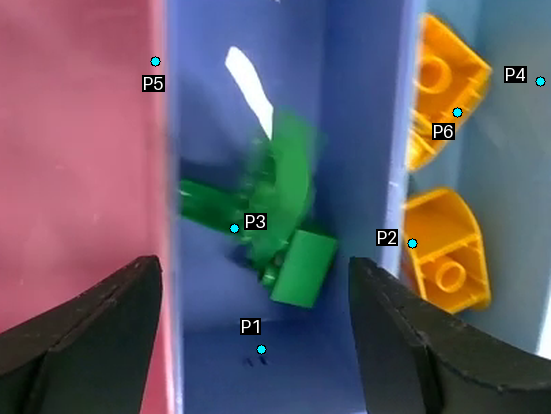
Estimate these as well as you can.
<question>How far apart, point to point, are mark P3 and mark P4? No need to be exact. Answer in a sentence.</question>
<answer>The estimated distance from mark P4 to mark P3 is 13cm.</answer>
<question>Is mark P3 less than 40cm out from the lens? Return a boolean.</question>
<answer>true</answer>
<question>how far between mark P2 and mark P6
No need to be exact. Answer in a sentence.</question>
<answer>The estimated distance from mark P6 to mark P2 is 6cm.</answer>
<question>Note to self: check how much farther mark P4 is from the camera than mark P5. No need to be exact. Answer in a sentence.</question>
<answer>The depth offset of mark P4 relative to mark P5 is 6cm.</answer>
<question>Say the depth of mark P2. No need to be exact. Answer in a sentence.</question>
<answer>The camera sees mark P2 at a depth of 22cm.</answer>
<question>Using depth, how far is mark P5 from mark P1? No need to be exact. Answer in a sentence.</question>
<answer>Mark P1 lies at a distance from mark P5 of about 14cm.</answer>
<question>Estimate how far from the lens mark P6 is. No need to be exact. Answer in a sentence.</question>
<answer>From the lens, mark P6 is about 21cm away.</answer>
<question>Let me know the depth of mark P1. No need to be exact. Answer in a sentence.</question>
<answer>From where the picture was taken, mark P1 is about 23cm away.</answer>
